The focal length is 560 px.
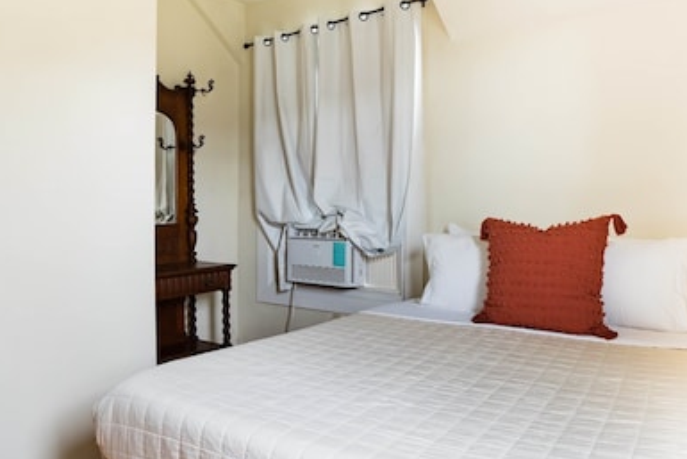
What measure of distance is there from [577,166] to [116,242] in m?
2.15

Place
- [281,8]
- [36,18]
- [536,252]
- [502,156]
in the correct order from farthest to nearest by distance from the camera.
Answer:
1. [281,8]
2. [502,156]
3. [536,252]
4. [36,18]

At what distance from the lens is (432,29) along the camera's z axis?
10.3 feet

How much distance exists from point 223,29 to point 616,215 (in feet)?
9.19

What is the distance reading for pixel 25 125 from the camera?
1.92 meters

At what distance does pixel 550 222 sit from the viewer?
2.80m

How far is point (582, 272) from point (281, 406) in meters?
1.40

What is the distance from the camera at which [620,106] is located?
104 inches

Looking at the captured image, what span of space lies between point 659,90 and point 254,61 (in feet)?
8.09

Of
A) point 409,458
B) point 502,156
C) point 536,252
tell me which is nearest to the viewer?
point 409,458

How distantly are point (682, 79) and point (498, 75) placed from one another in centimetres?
84

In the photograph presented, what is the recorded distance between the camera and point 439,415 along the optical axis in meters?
1.33

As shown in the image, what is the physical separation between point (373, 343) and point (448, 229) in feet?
3.68

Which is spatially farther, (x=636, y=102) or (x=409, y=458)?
(x=636, y=102)

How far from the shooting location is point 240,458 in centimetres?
125

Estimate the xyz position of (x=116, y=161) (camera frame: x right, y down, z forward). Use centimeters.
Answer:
(-91, -27, 221)

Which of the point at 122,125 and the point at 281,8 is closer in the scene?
the point at 122,125

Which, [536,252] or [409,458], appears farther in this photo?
[536,252]

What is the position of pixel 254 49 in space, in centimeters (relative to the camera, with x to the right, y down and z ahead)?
(-62, -125, 384)

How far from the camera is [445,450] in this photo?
3.73 ft

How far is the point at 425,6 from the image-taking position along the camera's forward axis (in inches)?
124

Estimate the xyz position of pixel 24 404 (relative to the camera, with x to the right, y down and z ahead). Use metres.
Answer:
(-1.13, 0.62, 1.94)

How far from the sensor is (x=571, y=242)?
226cm
